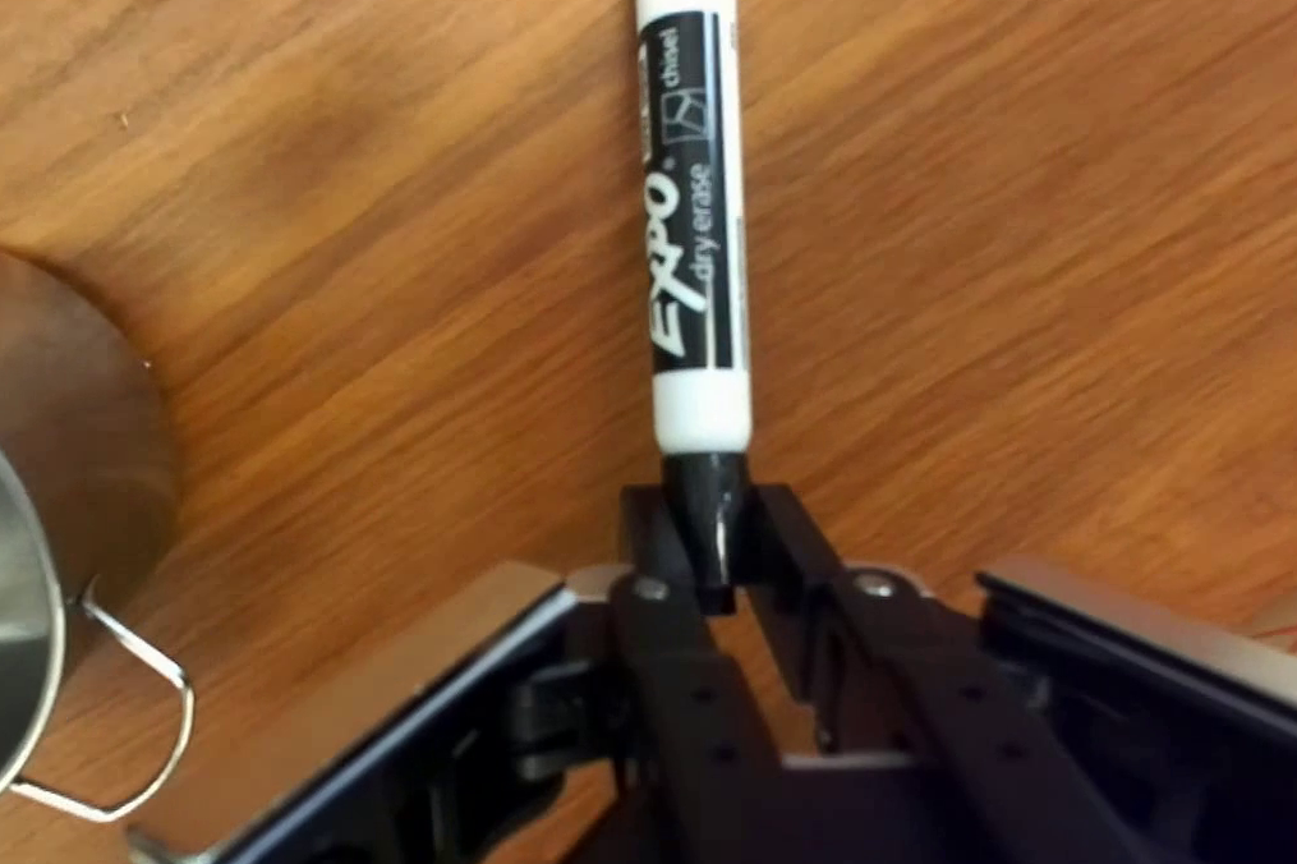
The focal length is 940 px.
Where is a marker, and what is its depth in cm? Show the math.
Location: (713, 387)
Edges: (649, 285), (745, 282)
Apparent size = √((745 - 649)² + (285 - 282)²) = 96 px
True size ≈ 1.7 cm
Distance from the camera = focal length × true size / apparent size = 940 × 1.7 / 96 = 16.6 cm
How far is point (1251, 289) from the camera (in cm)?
22.1
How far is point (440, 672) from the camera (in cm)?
10.8
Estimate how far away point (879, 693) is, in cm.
10.5
